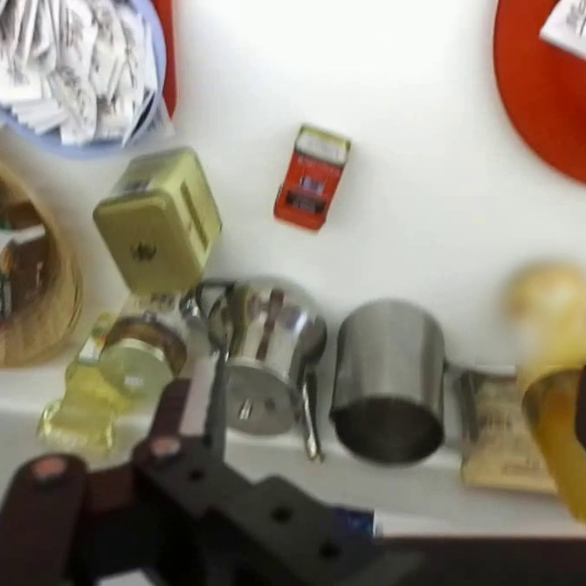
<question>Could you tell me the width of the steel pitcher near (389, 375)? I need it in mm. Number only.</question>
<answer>95</answer>
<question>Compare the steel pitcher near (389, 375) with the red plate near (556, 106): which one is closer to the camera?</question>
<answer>red plate</answer>
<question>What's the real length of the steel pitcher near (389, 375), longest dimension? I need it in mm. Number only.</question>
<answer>155</answer>
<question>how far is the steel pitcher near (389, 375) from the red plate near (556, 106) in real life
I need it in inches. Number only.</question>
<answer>9.5</answer>
